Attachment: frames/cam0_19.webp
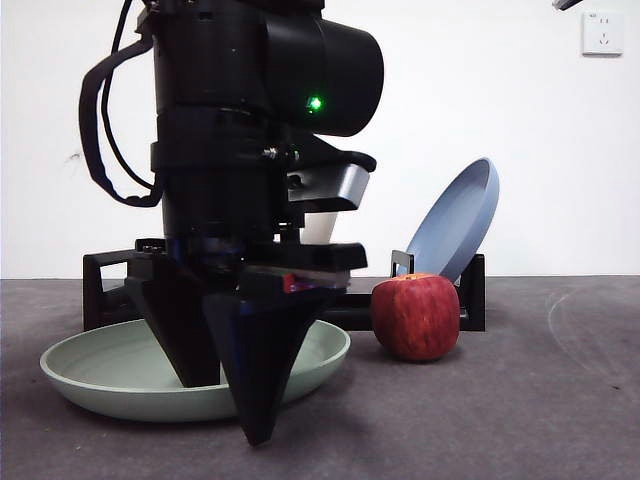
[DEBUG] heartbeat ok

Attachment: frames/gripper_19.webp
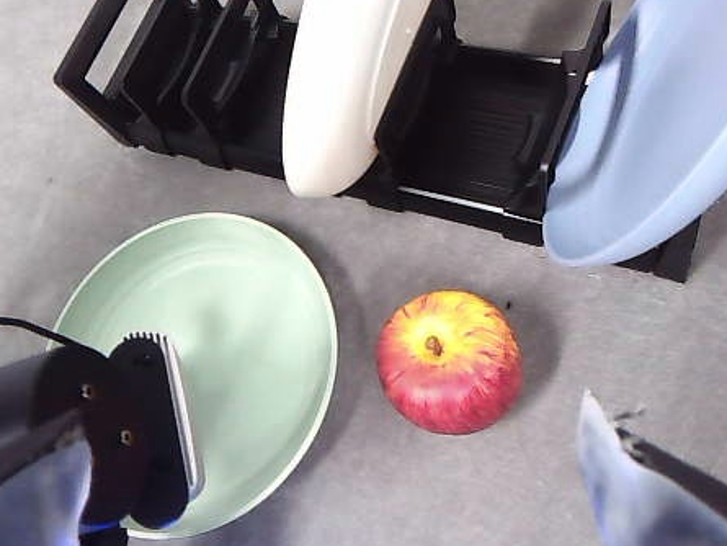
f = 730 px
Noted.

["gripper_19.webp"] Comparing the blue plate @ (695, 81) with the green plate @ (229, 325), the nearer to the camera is the blue plate.
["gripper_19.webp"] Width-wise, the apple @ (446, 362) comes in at 70 millimeters.
